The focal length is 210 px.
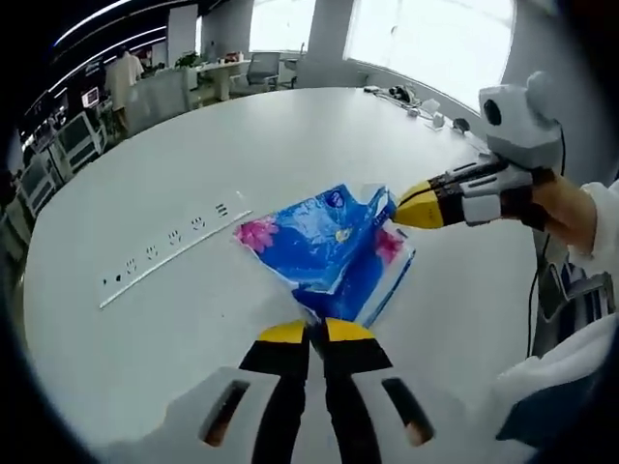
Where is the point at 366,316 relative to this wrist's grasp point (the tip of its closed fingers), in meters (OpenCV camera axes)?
(0.037, 0.010, 0.007)

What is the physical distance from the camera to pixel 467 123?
90.9cm

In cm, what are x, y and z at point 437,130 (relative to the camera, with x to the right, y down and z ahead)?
(56.9, -46.5, 75.3)

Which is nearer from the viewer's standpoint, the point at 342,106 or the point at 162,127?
the point at 162,127

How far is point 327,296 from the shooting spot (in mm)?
115

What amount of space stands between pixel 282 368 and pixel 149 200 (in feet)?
1.18

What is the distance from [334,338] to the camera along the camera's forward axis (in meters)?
0.09

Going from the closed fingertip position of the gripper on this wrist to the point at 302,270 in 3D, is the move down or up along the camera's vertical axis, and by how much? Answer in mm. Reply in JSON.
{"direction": "up", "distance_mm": 26}

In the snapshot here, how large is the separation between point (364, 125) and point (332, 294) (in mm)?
597

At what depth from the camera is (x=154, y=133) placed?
432 mm

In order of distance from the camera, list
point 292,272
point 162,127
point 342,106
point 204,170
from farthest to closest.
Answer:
point 342,106 > point 162,127 > point 204,170 > point 292,272

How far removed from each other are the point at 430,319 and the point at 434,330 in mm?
15

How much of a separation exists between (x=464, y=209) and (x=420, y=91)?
83.90 inches

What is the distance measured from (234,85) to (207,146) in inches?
96.25

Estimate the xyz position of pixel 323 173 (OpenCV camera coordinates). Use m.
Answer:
(0.013, -0.103, 0.361)

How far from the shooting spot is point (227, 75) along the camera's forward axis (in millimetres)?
2179

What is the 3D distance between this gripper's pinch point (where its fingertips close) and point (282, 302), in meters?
0.09

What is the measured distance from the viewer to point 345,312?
123 mm

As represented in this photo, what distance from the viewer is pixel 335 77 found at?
1.19 meters

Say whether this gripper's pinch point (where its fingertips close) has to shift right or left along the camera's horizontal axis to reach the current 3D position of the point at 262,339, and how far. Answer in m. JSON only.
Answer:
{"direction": "left", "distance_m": 0.023}

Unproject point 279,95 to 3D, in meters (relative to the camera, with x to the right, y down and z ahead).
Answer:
(-0.154, -0.555, 0.699)

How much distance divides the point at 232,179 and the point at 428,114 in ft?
3.90

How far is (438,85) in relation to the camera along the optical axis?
4.393 feet

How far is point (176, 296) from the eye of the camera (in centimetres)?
18.6

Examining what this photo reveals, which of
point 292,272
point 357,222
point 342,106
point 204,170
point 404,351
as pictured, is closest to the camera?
point 292,272

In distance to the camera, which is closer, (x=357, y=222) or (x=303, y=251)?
(x=303, y=251)

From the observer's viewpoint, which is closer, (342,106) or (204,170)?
(204,170)
